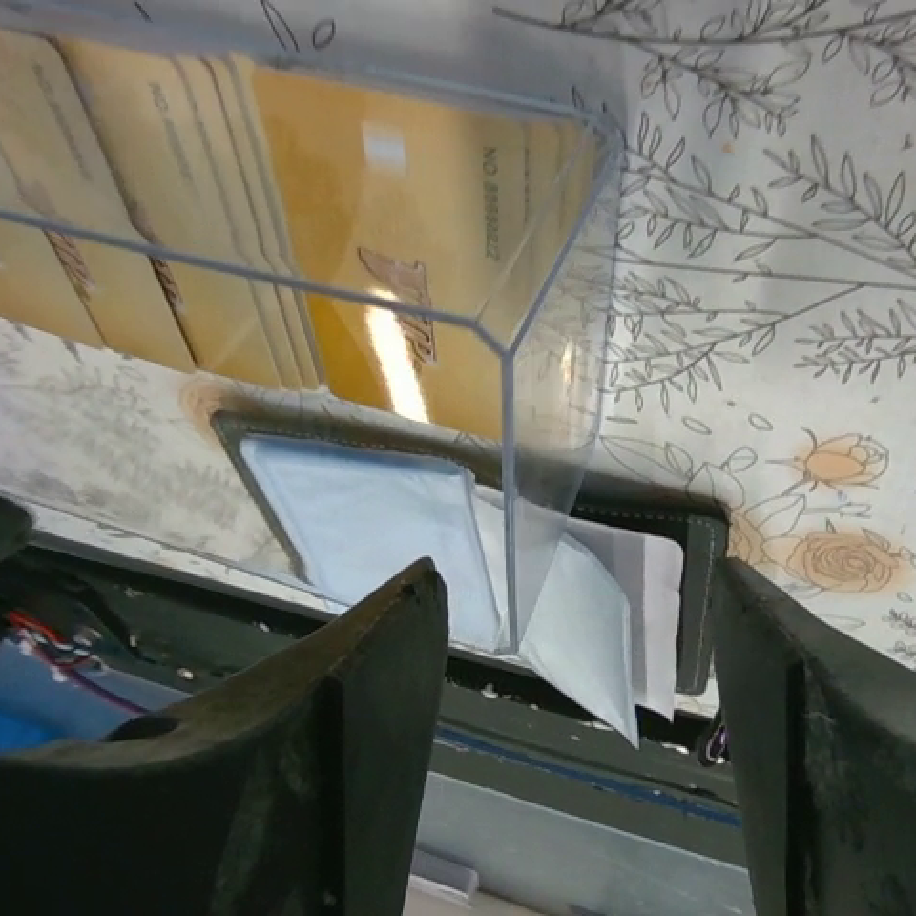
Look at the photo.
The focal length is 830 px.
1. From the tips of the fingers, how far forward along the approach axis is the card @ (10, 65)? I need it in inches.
Roughly 3.3 inches.
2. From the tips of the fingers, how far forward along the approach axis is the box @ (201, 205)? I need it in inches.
Roughly 2.9 inches.
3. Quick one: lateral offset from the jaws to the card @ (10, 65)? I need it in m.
Best guess: 0.114 meters to the left.
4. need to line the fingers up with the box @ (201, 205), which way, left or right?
The answer is left.
